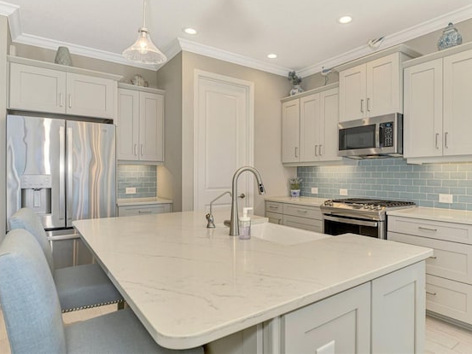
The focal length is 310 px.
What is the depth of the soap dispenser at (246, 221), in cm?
164.0
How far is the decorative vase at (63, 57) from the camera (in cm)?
330.5
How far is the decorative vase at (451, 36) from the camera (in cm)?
277.7
